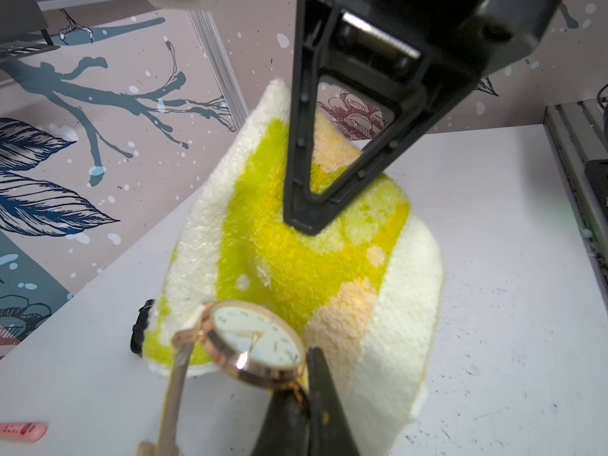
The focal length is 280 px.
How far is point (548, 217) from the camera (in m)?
0.33
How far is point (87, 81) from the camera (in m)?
0.55
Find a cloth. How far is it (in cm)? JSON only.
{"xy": [352, 282], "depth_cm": 10.2}
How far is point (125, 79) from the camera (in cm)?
60.7
